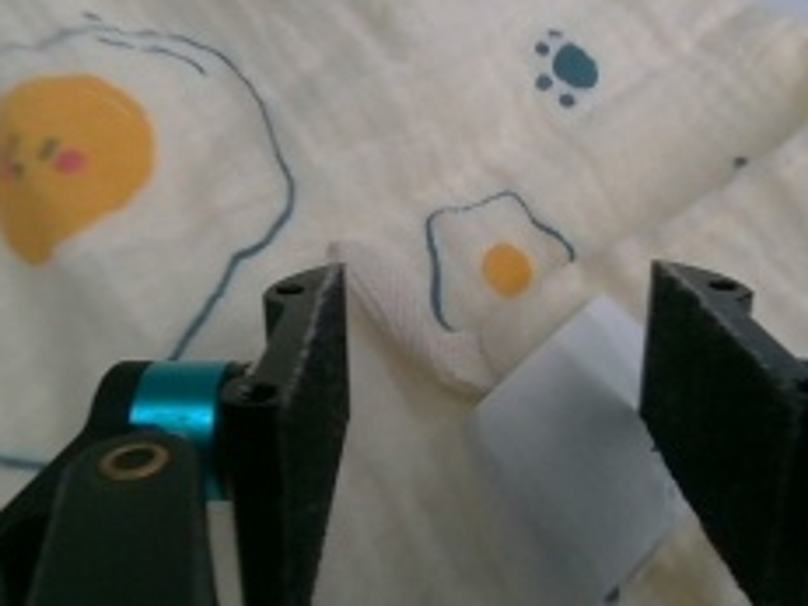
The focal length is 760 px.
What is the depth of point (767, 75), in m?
0.164
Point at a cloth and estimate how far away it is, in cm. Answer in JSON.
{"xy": [68, 99], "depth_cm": 14.3}
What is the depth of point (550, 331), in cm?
11.2
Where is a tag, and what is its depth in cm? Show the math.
Pixel: (582, 488)
Edges: (548, 342), (603, 602)
Size in pixels = √((603 - 548)² + (602 - 342)²) = 266 px
Physical size ≈ 3.6 cm
Depth = focal length × physical size / size in pixels = 760 × 3.6 / 266 = 10.3 cm
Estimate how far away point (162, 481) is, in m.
0.063
